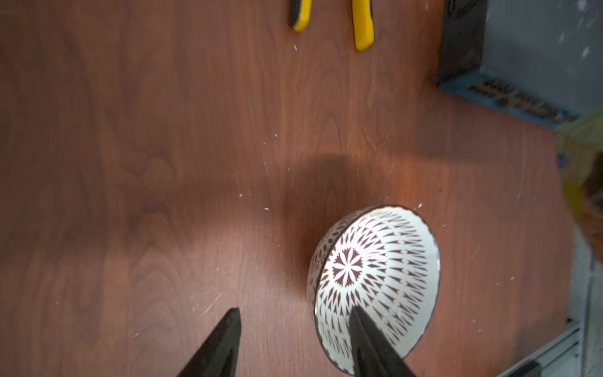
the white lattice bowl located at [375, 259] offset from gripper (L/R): Right by 7.2 centimeters
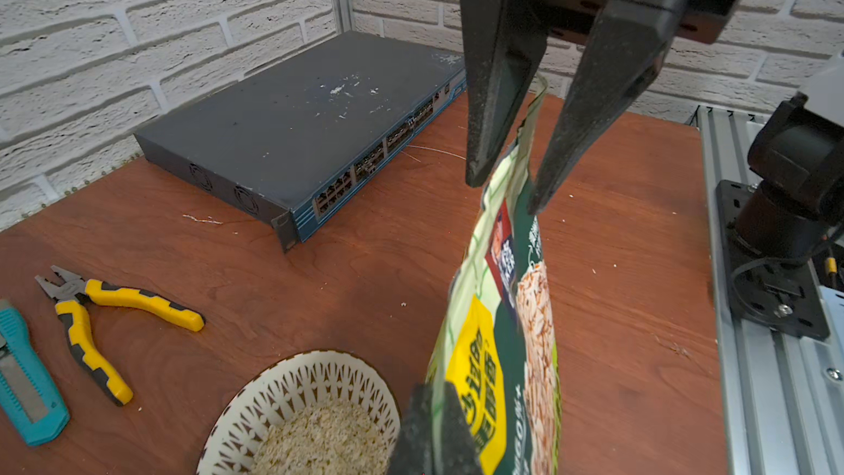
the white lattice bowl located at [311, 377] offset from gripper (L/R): Left by 8.8 centimeters
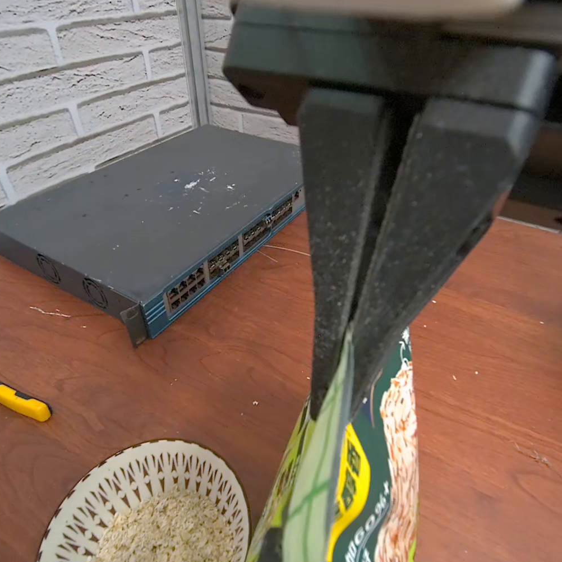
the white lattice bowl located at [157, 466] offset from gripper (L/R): Left by 9.1 centimeters
